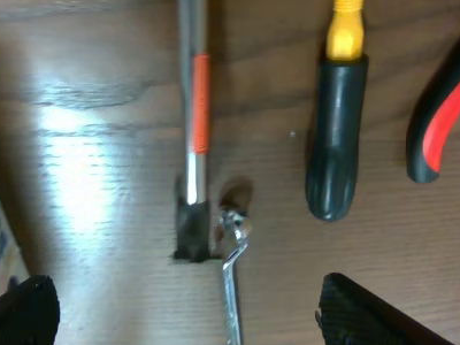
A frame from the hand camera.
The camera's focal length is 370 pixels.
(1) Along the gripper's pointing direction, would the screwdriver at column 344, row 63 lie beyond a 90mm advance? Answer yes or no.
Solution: No
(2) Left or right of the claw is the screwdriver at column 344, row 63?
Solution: Right
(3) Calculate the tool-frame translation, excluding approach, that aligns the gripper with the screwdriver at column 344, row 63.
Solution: 59mm right, 49mm up
